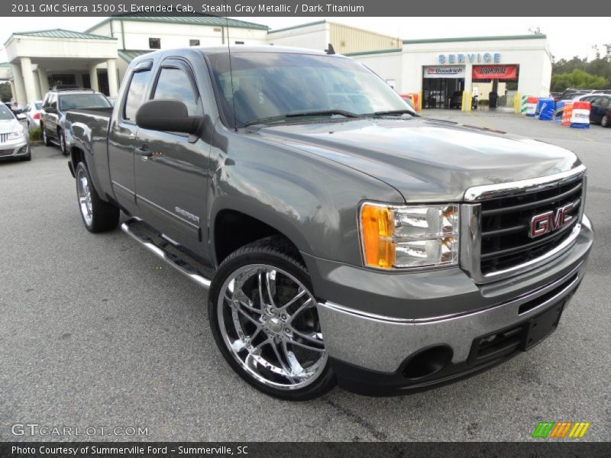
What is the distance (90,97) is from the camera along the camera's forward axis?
14141 millimetres

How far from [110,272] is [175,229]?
5.03ft

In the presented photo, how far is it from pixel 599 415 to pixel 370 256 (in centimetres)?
157

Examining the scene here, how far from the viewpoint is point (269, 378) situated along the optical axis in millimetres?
2711

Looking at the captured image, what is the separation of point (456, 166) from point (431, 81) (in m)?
41.5

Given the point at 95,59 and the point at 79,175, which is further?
the point at 95,59

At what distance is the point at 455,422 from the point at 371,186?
4.37ft

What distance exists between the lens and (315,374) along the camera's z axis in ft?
8.07

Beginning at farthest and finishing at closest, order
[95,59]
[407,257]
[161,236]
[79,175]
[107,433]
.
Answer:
1. [95,59]
2. [79,175]
3. [161,236]
4. [107,433]
5. [407,257]

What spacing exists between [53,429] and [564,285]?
8.85 feet

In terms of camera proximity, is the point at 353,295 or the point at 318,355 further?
the point at 318,355

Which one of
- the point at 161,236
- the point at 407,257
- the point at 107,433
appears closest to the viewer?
the point at 407,257

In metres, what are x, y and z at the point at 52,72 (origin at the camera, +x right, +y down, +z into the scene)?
(-22.01, -13.65, 42.41)

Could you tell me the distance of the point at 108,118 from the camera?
4648 millimetres

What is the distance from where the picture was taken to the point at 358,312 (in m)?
2.06

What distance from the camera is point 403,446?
7.63ft

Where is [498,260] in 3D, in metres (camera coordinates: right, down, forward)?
(0.88, 0.14, 2.21)

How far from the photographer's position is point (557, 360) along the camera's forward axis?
9.86ft

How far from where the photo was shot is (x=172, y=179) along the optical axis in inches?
131

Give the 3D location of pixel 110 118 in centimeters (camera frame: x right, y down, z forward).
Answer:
(-183, -104, 457)

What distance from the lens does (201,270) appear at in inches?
165

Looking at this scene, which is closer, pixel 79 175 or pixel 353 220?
pixel 353 220

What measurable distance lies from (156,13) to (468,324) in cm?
4874
